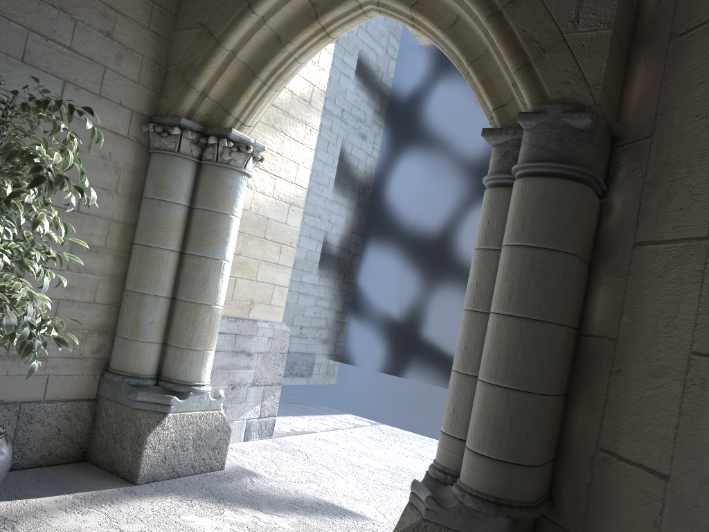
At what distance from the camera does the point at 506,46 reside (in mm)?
2143

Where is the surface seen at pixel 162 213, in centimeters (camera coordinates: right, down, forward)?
(-93, -40, 298)

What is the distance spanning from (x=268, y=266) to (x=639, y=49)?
248 centimetres

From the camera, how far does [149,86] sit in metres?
3.03

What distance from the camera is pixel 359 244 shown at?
15.1 ft

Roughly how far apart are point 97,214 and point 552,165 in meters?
2.06

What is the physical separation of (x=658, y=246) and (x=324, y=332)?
3041 mm

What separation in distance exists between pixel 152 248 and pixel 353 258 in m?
1.90

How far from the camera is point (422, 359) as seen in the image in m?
4.21

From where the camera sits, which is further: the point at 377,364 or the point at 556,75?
the point at 377,364

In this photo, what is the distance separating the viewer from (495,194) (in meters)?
2.25

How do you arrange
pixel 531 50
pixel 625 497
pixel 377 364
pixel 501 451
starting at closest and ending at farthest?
pixel 625 497 < pixel 501 451 < pixel 531 50 < pixel 377 364

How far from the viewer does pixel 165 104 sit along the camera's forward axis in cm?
306

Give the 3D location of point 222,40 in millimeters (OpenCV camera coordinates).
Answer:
(-622, -1197, 2892)

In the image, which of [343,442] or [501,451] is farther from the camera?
[343,442]

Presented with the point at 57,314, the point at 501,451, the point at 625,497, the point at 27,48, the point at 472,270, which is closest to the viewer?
the point at 625,497

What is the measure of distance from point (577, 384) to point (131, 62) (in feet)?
8.05

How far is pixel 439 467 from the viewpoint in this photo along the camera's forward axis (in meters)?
2.25

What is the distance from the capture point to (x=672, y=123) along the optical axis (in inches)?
75.8

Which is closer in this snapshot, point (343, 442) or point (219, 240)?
point (219, 240)

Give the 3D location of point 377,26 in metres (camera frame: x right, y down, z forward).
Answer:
(0.30, -3.52, 8.06)

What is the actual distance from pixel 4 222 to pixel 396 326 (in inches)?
103

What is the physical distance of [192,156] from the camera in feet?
9.91
